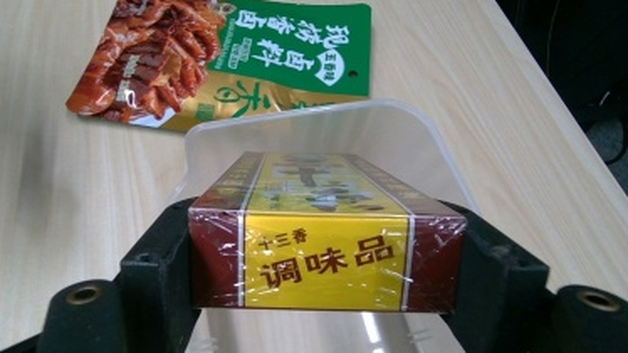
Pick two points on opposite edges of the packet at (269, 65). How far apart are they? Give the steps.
Real size ~ 22.8 cm
Edge pixels: (93, 58), (368, 69)
Size in the image = sqrt((368 - 93)**2 + (69 - 58)**2) = 275 px
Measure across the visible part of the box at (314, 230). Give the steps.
Real size ~ 5.8 cm
Edge pixels: (190, 228), (460, 234)
Size in the image = sqrt((460 - 190)**2 + (234 - 228)**2) = 270 px
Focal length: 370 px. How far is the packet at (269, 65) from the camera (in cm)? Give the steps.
Depth = focal length * real size / size in the image = 370 * 22.8 / 275 = 30.7 cm
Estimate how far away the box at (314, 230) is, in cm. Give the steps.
Depth = focal length * real size / size in the image = 370 * 5.8 / 270 = 7.9 cm
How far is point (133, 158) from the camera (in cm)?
26.6
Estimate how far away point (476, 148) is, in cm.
30.1
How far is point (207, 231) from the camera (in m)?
0.078
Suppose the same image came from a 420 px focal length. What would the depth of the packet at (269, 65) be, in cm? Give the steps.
Depth = focal length * real size / size in the image = 420 * 22.8 / 275 = 34.8 cm
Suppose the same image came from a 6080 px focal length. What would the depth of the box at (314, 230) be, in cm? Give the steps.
Depth = focal length * real size / size in the image = 6080 * 5.8 / 270 = 130.6 cm
